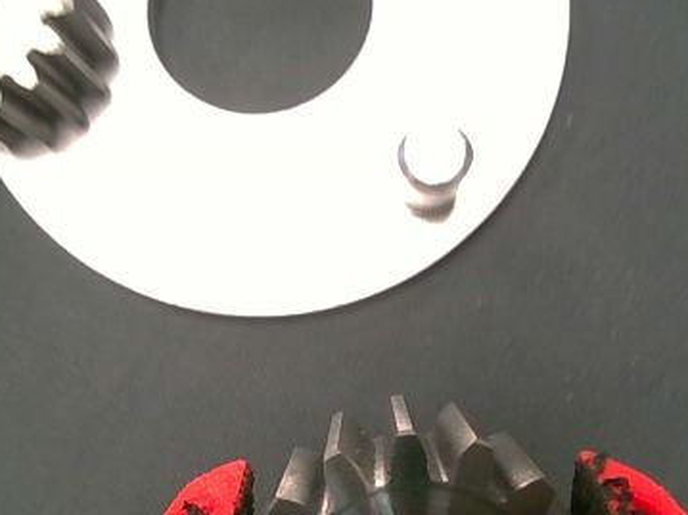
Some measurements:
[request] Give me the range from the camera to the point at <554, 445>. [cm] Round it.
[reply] 16
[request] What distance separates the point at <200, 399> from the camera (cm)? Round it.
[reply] 17
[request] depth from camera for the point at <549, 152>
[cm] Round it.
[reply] 17
